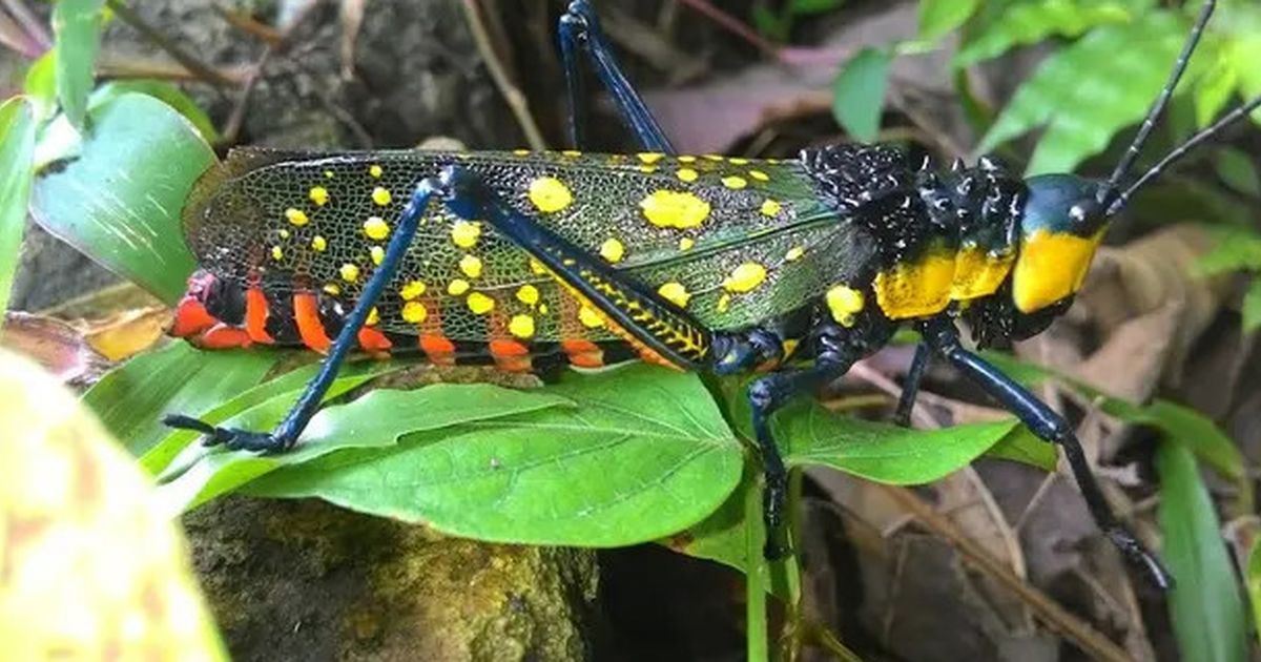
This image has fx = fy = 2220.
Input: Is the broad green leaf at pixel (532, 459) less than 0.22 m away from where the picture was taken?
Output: yes
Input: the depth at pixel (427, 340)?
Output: 15.2 cm
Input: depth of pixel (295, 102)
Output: 19.6 cm
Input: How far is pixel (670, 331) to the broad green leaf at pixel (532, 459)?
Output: 2.1 cm
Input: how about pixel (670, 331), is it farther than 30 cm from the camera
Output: no
